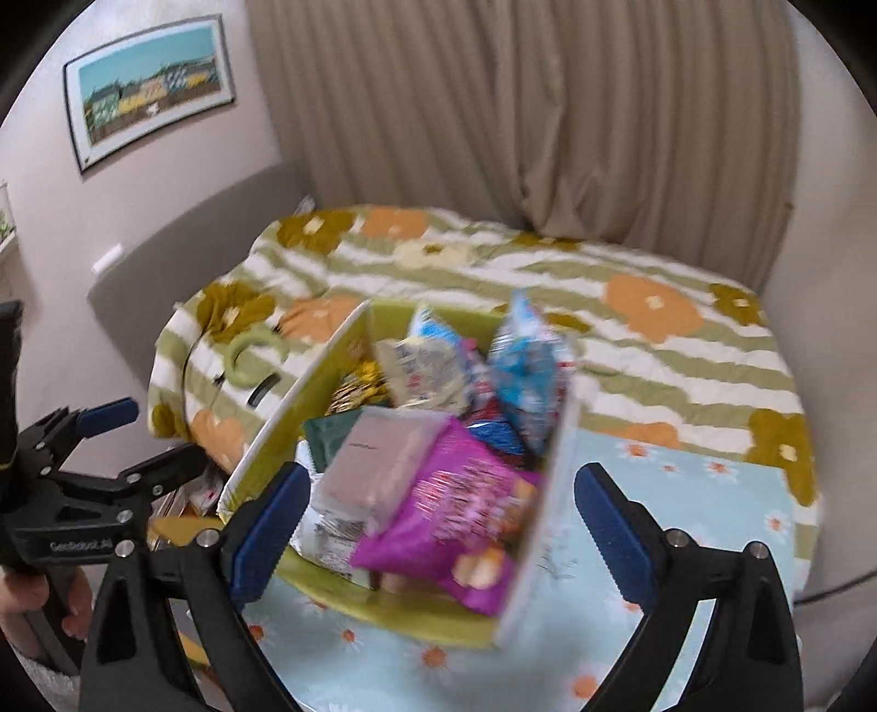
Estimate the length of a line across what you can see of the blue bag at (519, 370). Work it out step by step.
Actual span ~ 7.0 cm
Opposite edges: (488, 362), (568, 383)
Span in pixels = sqrt((568 - 488)**2 + (383 - 362)**2) = 83 px
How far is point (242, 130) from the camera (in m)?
0.984
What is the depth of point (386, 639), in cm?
24.1
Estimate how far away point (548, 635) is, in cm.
22.5
